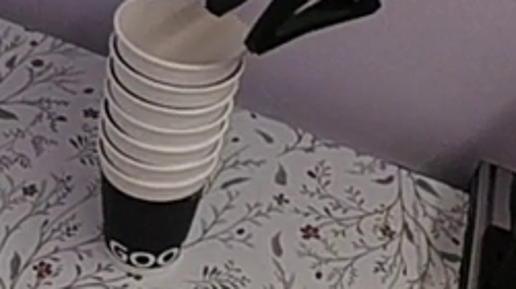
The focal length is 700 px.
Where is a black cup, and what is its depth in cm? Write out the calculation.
Position in the image: (147, 234)
Edge pixels: (103, 219), (189, 232)
Apparent size = √((189 - 103)² + (232 - 219)²) = 87 px
True size ≈ 6.5 cm
Distance from the camera = focal length × true size / apparent size = 700 × 6.5 / 87 = 52.3 cm
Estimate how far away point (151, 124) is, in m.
0.434
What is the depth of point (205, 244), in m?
0.580
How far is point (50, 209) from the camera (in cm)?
56.1
